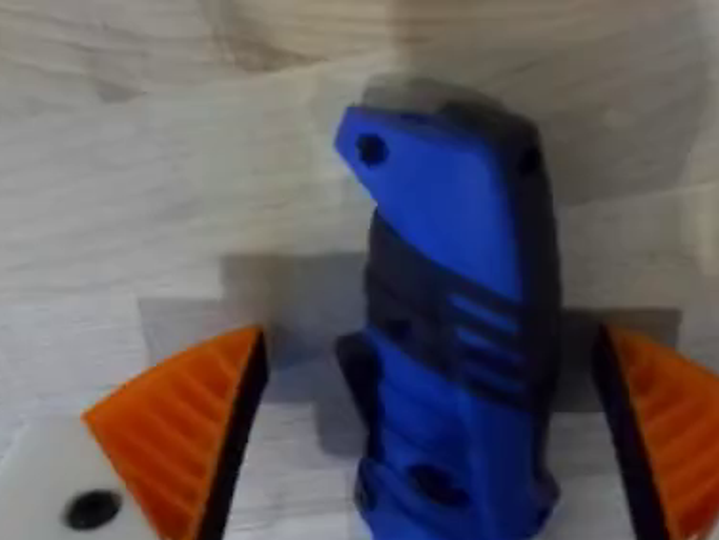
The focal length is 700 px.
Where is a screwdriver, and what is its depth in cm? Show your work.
Position in the image: (445, 363)
Edge pixels: (348, 383), (556, 381)
Apparent size = sqrt((556 - 348)^2 + (383 - 381)^2) = 208 px
Real size ≈ 5.2 cm
Distance = focal length * real size / apparent size = 700 * 5.2 / 208 = 17.5 cm
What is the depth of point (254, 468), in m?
0.222
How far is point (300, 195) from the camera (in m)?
0.181
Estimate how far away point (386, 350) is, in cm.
16.6
